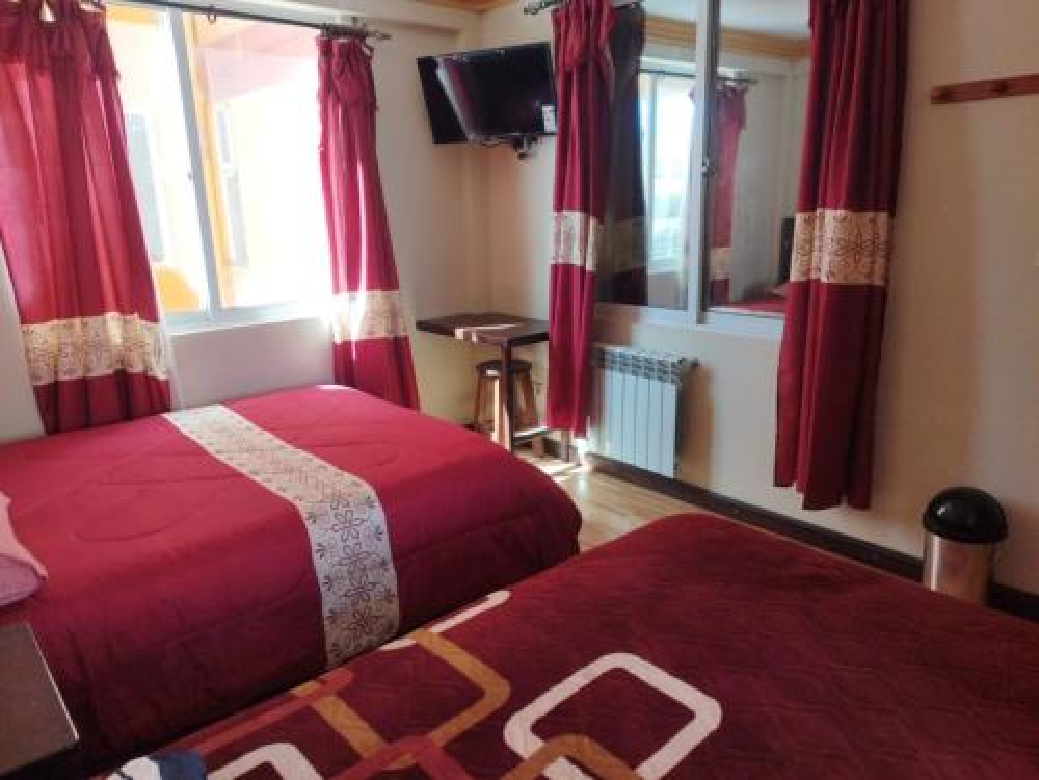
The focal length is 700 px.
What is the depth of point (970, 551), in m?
2.31
